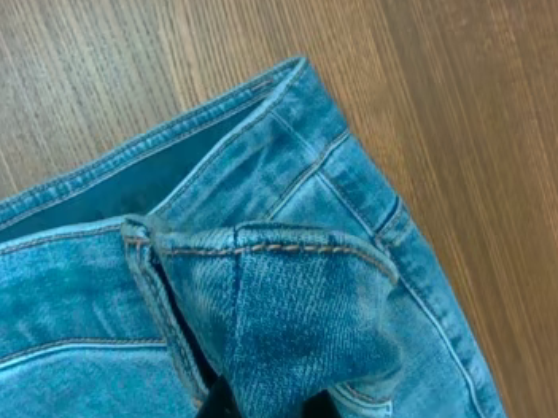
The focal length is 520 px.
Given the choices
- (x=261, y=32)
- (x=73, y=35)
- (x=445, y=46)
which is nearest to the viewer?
(x=73, y=35)

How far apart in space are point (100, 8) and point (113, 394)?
158 mm

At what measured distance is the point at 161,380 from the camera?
8.29 inches

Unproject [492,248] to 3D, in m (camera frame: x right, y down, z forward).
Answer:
(0.114, 0.021, 0.277)

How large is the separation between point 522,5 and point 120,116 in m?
0.221

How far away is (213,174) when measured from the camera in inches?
8.88

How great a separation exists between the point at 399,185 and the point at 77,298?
158 mm

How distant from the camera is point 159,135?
22.0 cm

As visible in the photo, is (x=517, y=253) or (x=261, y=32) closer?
(x=261, y=32)

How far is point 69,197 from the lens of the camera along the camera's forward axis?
207 mm

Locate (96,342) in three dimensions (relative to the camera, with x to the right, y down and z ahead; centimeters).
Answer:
(-7.3, 5.4, 20.5)

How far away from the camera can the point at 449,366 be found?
10.56 inches

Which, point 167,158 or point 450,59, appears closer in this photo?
point 167,158

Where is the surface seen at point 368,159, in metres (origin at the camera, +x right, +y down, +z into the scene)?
(0.043, -0.024, 0.252)

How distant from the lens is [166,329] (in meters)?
0.204

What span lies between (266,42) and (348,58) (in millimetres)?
41

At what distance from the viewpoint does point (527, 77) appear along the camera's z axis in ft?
0.927

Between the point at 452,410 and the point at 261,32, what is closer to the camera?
the point at 261,32

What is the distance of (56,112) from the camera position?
0.207 meters

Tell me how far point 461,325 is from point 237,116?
0.159 meters

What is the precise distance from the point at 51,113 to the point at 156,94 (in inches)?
1.68

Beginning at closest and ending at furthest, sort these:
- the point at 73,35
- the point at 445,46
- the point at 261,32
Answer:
1. the point at 73,35
2. the point at 261,32
3. the point at 445,46

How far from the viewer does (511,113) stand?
28.0 centimetres
